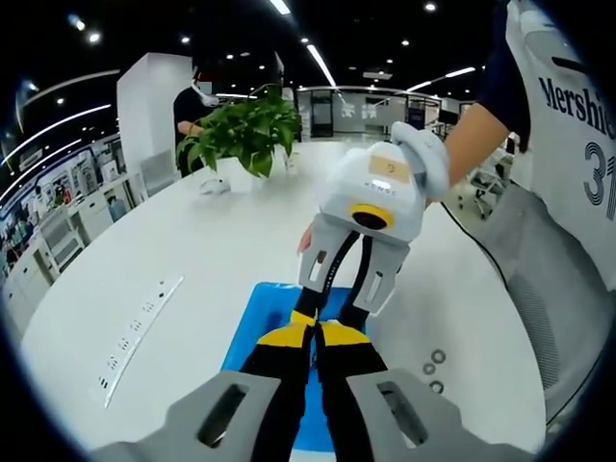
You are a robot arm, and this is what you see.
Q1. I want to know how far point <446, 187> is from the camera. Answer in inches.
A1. 4.5

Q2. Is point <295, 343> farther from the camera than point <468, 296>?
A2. No

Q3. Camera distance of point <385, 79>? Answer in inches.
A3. 171.6

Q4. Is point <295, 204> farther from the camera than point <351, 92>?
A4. No

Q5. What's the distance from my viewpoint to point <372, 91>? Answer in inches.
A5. 192.8

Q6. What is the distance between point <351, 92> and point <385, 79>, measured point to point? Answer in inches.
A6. 46.0

